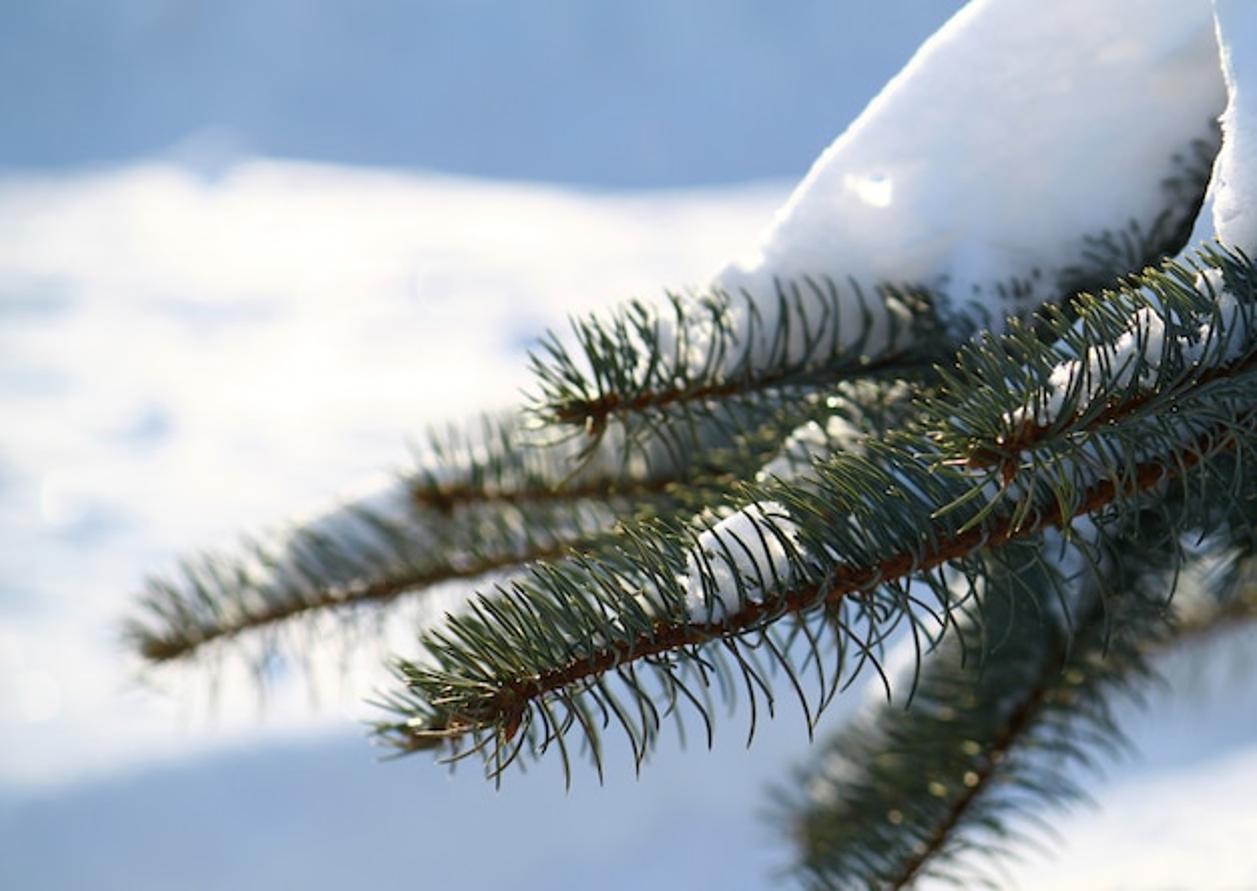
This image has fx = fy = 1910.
The distance from the camera to the evergreen conifer branch @ x=402, y=540 is 18 inches.
